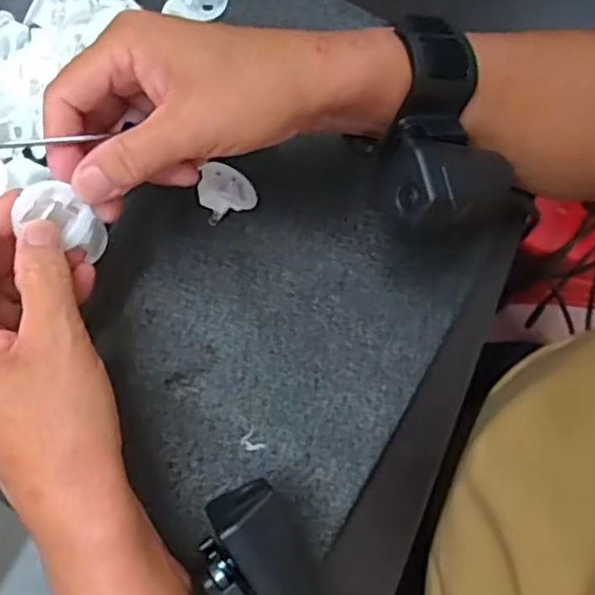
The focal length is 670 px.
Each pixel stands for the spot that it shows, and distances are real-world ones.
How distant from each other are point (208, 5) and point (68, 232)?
0.188 meters

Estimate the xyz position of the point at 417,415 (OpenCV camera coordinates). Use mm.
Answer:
(59, 60, 358)

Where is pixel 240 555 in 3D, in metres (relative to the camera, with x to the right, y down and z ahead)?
(-0.024, 0.101, 0.270)

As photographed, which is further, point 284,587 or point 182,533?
point 182,533

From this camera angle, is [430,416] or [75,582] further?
[430,416]

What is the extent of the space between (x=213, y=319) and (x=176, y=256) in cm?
4.0

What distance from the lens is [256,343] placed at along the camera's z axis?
1.121 feet

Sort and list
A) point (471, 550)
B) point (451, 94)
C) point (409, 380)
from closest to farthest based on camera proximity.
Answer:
1. point (451, 94)
2. point (409, 380)
3. point (471, 550)

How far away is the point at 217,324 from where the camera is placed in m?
0.342

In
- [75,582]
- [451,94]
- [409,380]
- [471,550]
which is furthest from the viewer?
[471,550]

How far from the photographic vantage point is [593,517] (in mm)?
354

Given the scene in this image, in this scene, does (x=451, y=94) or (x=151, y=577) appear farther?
(x=451, y=94)

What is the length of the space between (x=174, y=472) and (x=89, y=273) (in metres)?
0.105

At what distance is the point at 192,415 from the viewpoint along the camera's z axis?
33.1cm

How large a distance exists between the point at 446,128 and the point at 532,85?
1.97 inches

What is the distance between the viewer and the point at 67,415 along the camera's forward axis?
0.778ft

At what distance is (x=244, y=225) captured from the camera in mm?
358

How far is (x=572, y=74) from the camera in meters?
0.326

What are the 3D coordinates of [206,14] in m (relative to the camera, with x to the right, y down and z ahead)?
(-0.055, -0.170, 0.387)

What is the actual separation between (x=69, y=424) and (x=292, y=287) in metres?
0.149

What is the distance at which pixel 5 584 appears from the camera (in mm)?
321

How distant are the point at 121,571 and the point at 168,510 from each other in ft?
0.257

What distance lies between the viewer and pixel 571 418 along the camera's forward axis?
0.374 metres
